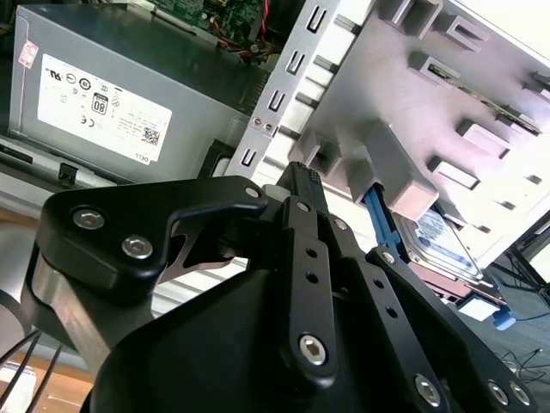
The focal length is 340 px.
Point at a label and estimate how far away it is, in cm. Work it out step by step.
Location: (79, 103)
Edges: (40, 86), (163, 139)
Span in the image = √((163 - 40)² + (139 - 86)²) = 134 px
True span ≈ 7.7 cm
Distance = focal length · true span / span in the image = 340 · 7.7 / 134 = 19.5 cm
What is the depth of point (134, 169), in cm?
22.7
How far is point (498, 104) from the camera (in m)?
0.339
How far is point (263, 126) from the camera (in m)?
0.192
